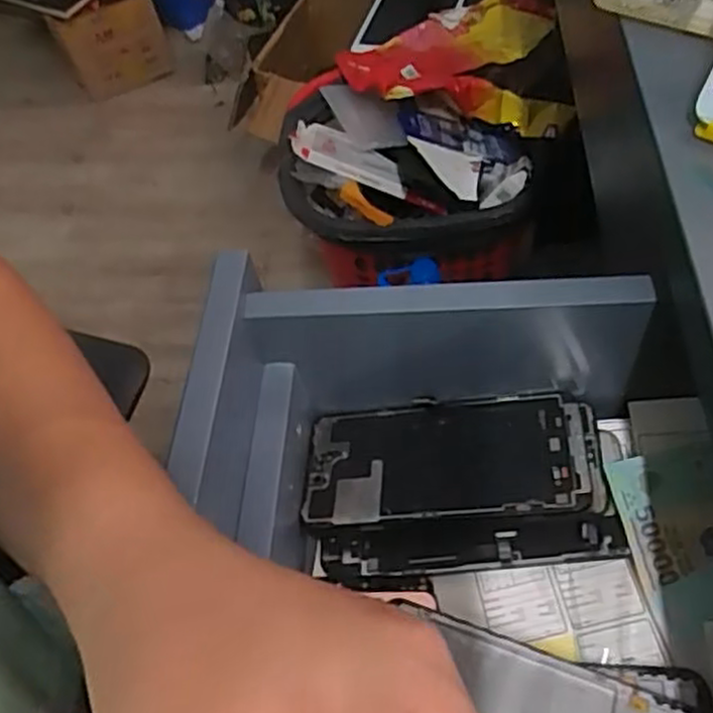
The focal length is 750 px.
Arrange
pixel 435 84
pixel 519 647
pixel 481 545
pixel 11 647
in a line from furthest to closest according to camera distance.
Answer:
pixel 435 84 > pixel 481 545 > pixel 519 647 > pixel 11 647

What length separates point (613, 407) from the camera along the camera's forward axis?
43.3cm

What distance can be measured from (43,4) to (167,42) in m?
0.248

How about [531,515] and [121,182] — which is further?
[121,182]

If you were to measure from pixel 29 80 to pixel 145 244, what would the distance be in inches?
26.57

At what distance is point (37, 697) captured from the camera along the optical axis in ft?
0.916

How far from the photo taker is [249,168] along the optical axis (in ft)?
4.972

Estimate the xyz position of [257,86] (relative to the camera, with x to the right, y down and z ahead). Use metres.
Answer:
(-0.170, -0.467, 1.269)

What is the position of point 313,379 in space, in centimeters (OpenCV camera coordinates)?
(-2.4, 1.3, 43.5)

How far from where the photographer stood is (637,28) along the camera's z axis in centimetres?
39.7

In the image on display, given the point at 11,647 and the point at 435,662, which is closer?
the point at 435,662

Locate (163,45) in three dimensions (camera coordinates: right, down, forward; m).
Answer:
(-0.414, -0.670, 1.588)

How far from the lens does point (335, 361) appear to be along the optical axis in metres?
0.419

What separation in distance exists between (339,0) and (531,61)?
2.187 feet

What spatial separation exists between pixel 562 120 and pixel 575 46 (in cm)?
8.8

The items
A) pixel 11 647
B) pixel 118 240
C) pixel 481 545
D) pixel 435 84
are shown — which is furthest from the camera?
pixel 118 240

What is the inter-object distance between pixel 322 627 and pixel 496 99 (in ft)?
2.606

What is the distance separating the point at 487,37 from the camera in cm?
91.5

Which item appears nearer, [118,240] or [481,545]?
[481,545]

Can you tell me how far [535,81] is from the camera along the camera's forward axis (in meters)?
0.857

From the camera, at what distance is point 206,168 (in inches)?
60.22

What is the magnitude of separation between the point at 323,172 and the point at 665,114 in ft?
1.740

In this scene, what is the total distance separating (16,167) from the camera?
155.6cm
